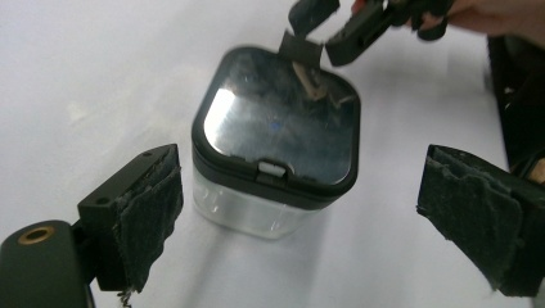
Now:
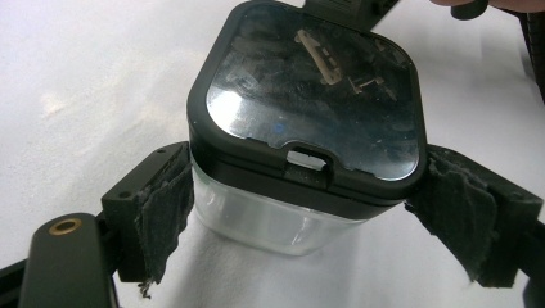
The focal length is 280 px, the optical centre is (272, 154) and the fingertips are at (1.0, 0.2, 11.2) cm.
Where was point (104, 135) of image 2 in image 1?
[119, 140]
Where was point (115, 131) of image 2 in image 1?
[128, 137]
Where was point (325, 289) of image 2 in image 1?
[295, 266]
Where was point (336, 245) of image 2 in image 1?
[306, 232]
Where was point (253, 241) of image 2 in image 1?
[239, 227]
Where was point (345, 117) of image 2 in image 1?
[301, 139]
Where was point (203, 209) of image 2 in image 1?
[200, 202]
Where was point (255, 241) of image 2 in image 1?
[240, 227]
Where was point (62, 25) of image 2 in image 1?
[81, 43]
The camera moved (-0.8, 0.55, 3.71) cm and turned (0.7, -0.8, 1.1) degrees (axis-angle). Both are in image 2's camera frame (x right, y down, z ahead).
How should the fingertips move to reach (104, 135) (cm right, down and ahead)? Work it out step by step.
Same point in image 1: (119, 140)
Lens distortion: small
Corrected for the turn = (119, 140) rotated by (-0.7, 0.8, -1.1) degrees = (124, 146)
Parallax in x = 124 − 104 = 20 px
Pixels from centre = 124 − 272 = -148 px
Depth = (focal length × move right − pixels from centre × move ahead) ÷ parallax = (280 × (-0.8) − (-148) × 3.71) ÷ 20 = (-224 − (-549.08)) ÷ 20 = 325.08 ÷ 20 = 16.3 cm
Right of the camera = (x − centre x) × depth ÷ focal length = (104 − 272) × 16.3 ÷ 280 = -9.8 cm
Down from the camera = (y − centre y) × depth ÷ focal length = (135 − 154) × 16.3 ÷ 280 = -1.1 cm
From the fingertips = (right, down, depth) − fingertips = (-9.8, -1.1, 16.3) − (1.0, 0.2, 11.2) = (-10.8, -1.3, 5.1) cm
Between the fingers? no
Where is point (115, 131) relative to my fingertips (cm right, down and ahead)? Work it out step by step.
Same point in image 1: (128, 137)
Lens distortion: small
Corrected for the turn = (128, 137) rotated by (-0.7, 0.8, -1.1) degrees = (133, 143)
Parallax in x = 133 − 115 = 18 px
Pixels from centre = 133 − 272 = -139 px
Depth = (focal length × move right − pixels from centre × move ahead) ÷ parallax = (280 × (-0.8) − (-139) × 3.71) ÷ 18 = (-224 − (-515.69)) ÷ 18 = 291.69 ÷ 18 = 16.2 cm
Right of the camera = (x − centre x) × depth ÷ focal length = (115 − 272) × 16.2 ÷ 280 = -9.1 cm
Down from the camera = (y − centre y) × depth ÷ focal length = (131 − 154) × 16.2 ÷ 280 = -1.3 cm
From the fingertips = (right, down, depth) − fingertips = (-9.1, -1.3, 16.2) − (1.0, 0.2, 11.2) = (-10.1, -1.5, 5.0) cm
Between the fingers? no
